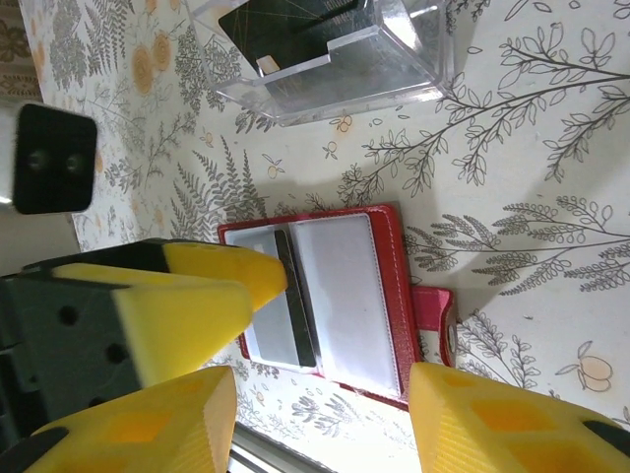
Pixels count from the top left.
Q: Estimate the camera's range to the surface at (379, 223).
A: 17.9cm.
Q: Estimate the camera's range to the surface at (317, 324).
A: 22.7cm.
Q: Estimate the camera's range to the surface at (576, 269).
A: 13.5cm.
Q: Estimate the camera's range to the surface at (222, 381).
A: 8.2cm.
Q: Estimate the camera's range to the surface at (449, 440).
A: 6.7cm.
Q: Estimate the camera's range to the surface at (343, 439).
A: 24.4cm.
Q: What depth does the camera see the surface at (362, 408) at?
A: 22.6cm.
